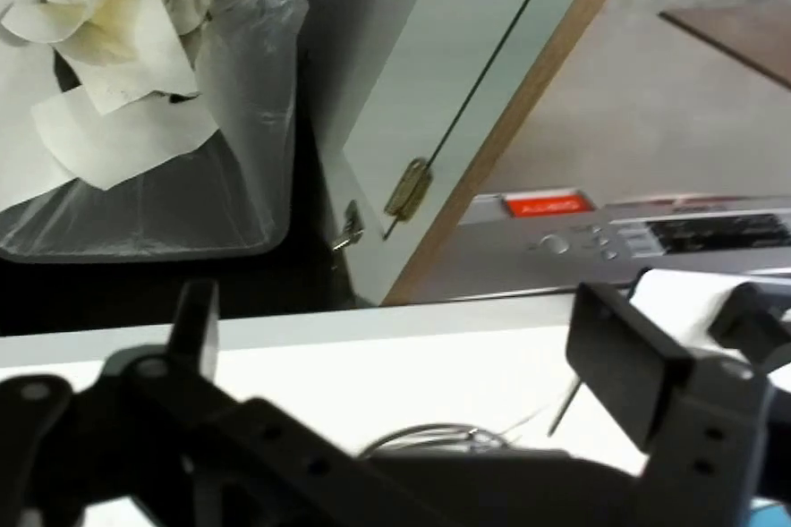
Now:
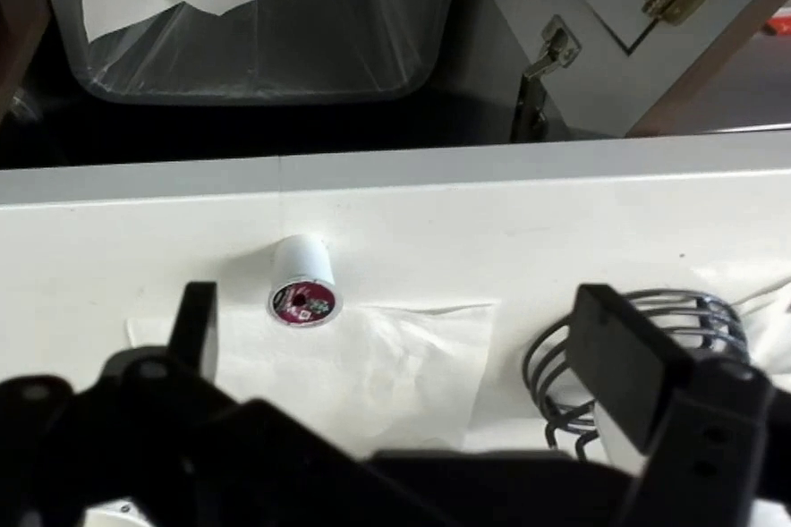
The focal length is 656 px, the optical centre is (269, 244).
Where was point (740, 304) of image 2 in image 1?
[506, 433]
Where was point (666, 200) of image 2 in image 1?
[406, 358]
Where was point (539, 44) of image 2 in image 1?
[343, 221]
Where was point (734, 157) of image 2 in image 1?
[452, 324]
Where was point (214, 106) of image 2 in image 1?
[106, 262]
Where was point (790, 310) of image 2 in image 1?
[549, 435]
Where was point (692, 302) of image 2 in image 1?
[463, 434]
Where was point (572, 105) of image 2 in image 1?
[357, 275]
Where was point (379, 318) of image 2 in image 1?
hidden
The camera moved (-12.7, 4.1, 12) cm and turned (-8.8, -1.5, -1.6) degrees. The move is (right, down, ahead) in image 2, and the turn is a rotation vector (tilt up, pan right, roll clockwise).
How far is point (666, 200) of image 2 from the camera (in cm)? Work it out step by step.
Same point in image 1: (406, 358)
Lens distortion: small
Corrected for the turn = (406, 358) rotated by (8.8, 1.5, 1.6) degrees = (420, 260)
Shift in x = 420 − 666 = -246 px
Pixels from centre = 420 − 269 = 151 px
Depth = (focal length × move right − pixels from centre × move ahead) / shift = (656 × (-12.7) − 151 × 12) / (-246) = (-8331.2 − 1812) / (-246) = -10143.2 / (-246) = 41.2 cm
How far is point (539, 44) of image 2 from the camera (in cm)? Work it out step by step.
Same point in image 1: (343, 221)
Lens distortion: small
Corrected for the turn = (343, 221) rotated by (8.8, 1.5, 1.6) degrees = (364, 121)
Shift in x = 364 − 539 = -175 px
Pixels from centre = 364 − 269 = 95 px
Depth = (focal length × move right − pixels from centre × move ahead) / shift = (656 × (-12.7) − 95 × 12) / (-175) = (-8331.2 − 1140) / (-175) = -9471.2 / (-175) = 54.1 cm
